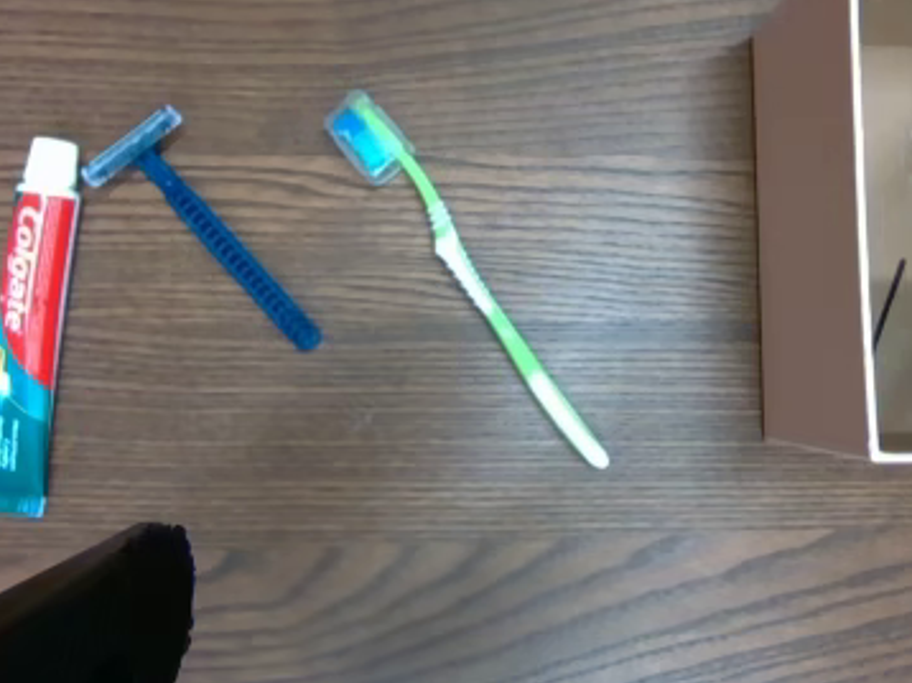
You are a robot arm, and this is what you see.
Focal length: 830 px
Turning the picture 90 degrees clockwise into portrait, which half would hold the toothpaste tube, the top or bottom?
[A] top
[B] bottom
-> A
Are both of these false from the camera's view: 'the toothpaste tube is left of the gripper' and 'the gripper is right of the toothpaste tube'?
[A] no
[B] yes
-> A
